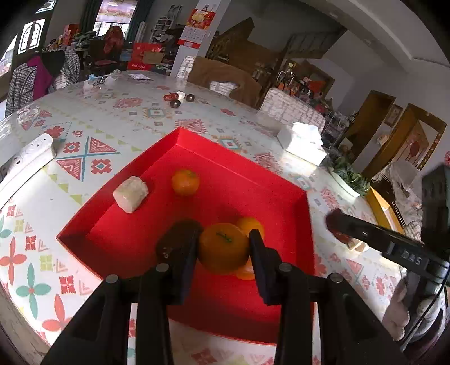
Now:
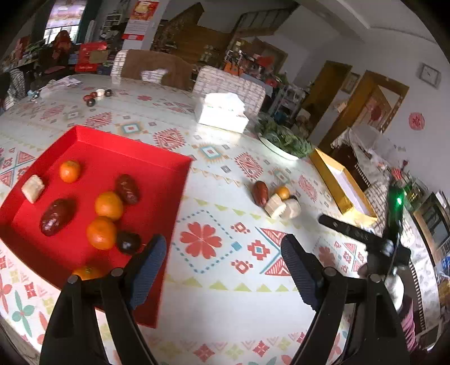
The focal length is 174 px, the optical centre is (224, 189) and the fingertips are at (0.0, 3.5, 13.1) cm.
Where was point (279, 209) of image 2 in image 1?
[359, 243]
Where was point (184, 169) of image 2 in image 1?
[304, 201]
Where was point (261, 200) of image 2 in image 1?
[344, 234]
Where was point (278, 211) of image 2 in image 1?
[357, 245]
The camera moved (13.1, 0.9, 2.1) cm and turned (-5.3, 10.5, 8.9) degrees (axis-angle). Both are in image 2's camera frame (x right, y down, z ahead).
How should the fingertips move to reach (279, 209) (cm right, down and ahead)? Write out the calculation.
Match in image 1: (359, 243)
Lens distortion: too large to triangulate
Depth ≈ 27.6 cm
Right of the camera ≈ 9.3 cm
Down from the camera ≈ 3.3 cm
From the fingertips = (right, down, depth) - fingertips = (9.3, 3.3, 27.6) - (0.0, 3.5, 13.1) = (9.3, -0.2, 14.5) cm
Between the fingers? no
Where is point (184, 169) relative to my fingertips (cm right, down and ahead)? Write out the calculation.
Match in image 1: (304, 201)
Lens distortion: small
Without the rotation = (304, 201) rotated by (5.3, -10.5, -8.9) degrees = (268, 175)
Shift in x = 268 - 184 = 84 px
Pixels from centre = 268 - 224 = 44 px
Depth = (focal length × move right - pixels from centre × move ahead) / shift = (174 × 13.1 - 44 × 2.1) / 84 = (2279.4 - 92.4) / 84 = 2187 / 84 = 26.0 cm
Right of the camera = (x - centre x) × depth / focal length = (184 - 224) × 26.0 / 174 = -6.0 cm
Down from the camera = (y - centre y) × depth / focal length = (169 - 189) × 26.0 / 174 = -3.0 cm
From the fingertips = (right, down, depth) - fingertips = (-6.0, -3.0, 26.0) - (0.0, 3.5, 13.1) = (-6.0, -6.5, 12.9) cm
Between the fingers? no
